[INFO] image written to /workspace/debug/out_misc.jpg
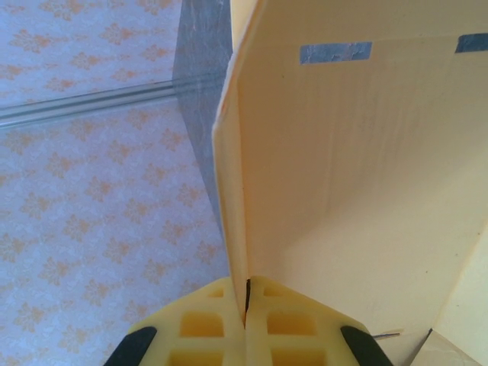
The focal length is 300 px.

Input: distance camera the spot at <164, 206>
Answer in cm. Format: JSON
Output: {"value_cm": 68.9}
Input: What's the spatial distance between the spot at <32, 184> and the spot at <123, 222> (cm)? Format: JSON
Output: {"value_cm": 19.8}
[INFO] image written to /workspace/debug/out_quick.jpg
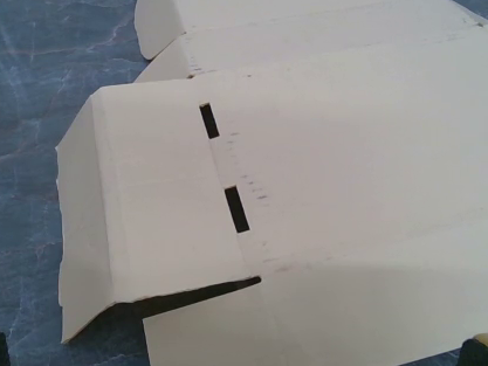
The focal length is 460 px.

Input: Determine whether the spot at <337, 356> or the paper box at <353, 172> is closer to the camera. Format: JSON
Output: {"value": "spot at <337, 356>"}
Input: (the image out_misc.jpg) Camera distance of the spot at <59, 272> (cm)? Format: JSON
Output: {"value_cm": 60.6}
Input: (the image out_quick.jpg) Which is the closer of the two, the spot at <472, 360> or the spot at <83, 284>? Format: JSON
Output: {"value": "spot at <472, 360>"}
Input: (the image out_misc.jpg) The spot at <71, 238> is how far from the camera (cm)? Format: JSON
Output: {"value_cm": 62.1}
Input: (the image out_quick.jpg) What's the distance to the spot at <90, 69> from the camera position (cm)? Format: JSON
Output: {"value_cm": 27.0}
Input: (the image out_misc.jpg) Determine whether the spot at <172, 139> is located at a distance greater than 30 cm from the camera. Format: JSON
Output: {"value": true}
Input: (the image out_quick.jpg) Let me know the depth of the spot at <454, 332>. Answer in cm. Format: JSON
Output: {"value_cm": 15.1}
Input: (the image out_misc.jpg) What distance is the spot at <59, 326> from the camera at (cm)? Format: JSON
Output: {"value_cm": 59.1}
